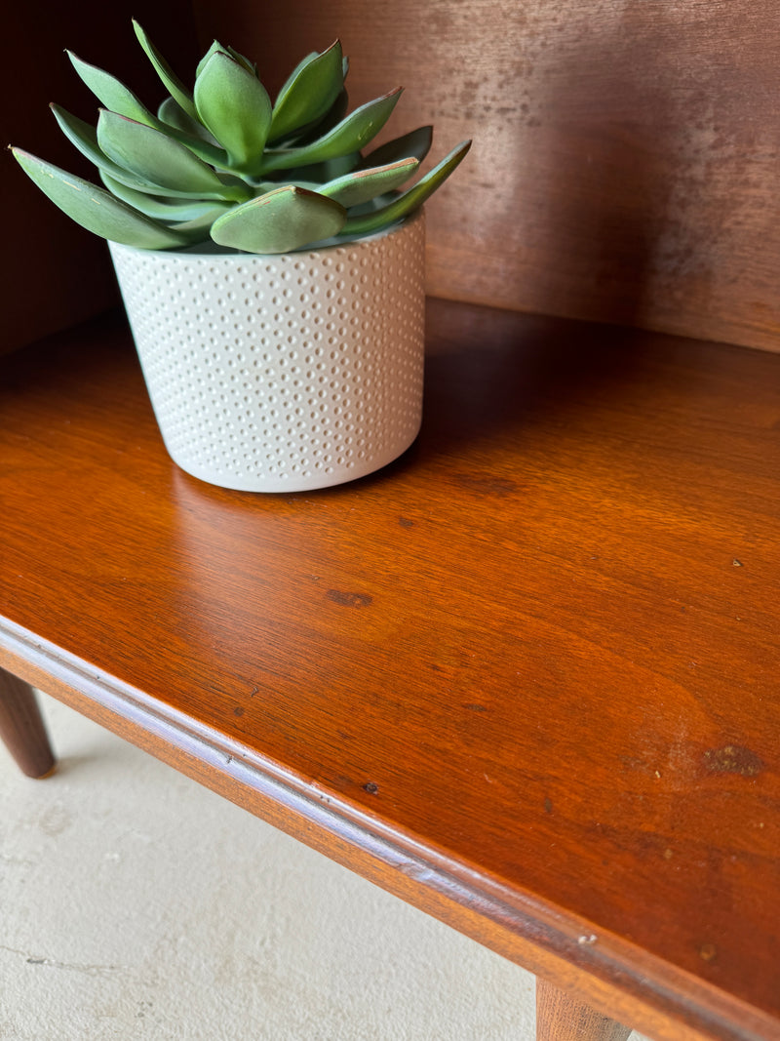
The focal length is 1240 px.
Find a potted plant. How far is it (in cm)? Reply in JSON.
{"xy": [261, 263], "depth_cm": 50.7}
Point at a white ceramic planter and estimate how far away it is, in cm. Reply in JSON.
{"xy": [281, 356], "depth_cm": 52.8}
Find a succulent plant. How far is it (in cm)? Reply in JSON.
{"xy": [239, 158], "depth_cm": 52.6}
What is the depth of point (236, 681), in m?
0.479
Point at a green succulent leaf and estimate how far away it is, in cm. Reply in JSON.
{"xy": [97, 206], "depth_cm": 49.8}
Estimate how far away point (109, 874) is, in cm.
75.4
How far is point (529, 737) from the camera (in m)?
0.450
